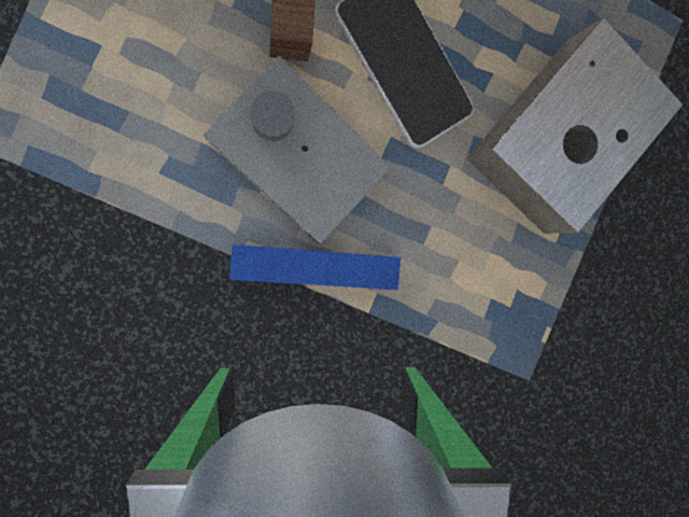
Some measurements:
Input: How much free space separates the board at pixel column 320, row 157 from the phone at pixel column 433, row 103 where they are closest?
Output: 3.3 cm
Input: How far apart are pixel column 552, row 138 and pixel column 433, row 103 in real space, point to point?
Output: 11.1 cm
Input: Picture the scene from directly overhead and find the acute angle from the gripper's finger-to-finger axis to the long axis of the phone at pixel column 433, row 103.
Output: 58 degrees
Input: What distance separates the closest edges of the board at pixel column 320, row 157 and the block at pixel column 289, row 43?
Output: 0.4 cm
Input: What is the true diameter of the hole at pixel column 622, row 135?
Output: 1.3 cm
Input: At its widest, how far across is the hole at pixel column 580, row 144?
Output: 3.5 cm
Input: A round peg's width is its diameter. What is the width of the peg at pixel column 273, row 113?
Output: 3.8 cm
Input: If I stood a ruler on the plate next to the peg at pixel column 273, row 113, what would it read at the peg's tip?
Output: 2.0 cm
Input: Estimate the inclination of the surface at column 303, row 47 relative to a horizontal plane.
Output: 89 degrees
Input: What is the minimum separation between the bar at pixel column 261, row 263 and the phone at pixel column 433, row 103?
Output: 10.7 cm
